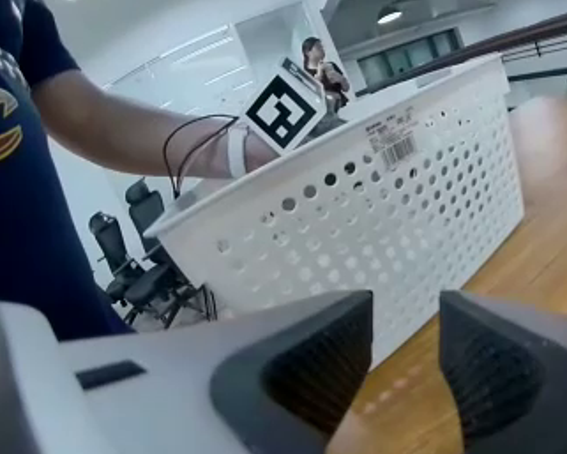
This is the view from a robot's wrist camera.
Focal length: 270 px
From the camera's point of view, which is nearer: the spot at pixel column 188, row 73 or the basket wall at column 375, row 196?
The basket wall at column 375, row 196 sits closer.
